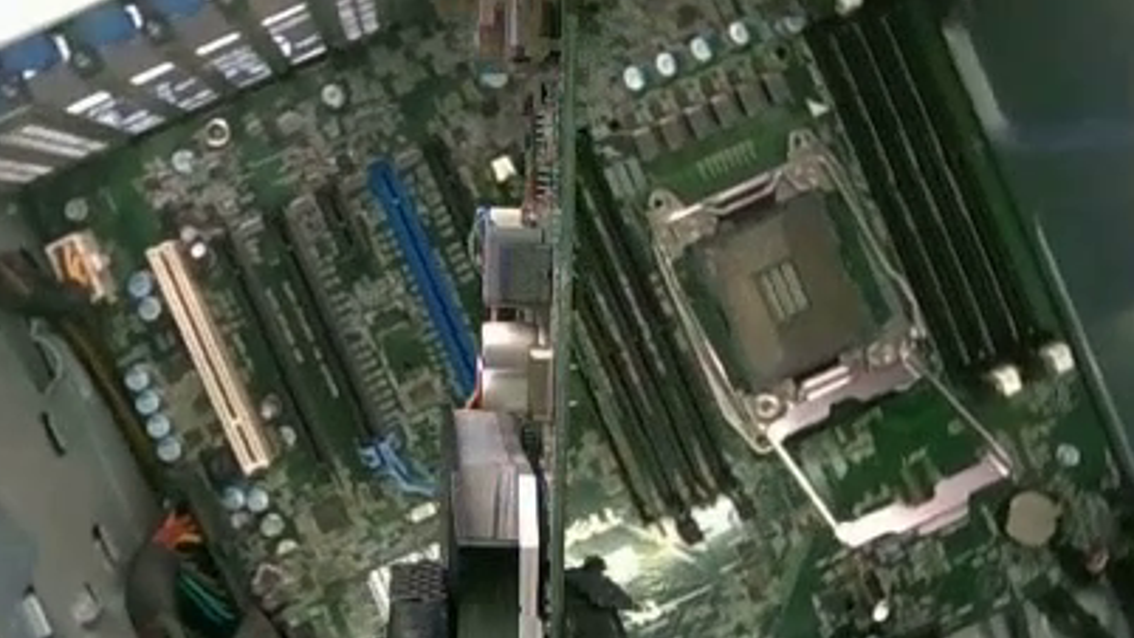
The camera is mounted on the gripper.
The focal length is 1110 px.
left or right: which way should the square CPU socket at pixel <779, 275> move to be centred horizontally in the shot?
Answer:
Left
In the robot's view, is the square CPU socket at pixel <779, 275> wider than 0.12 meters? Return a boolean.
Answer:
False
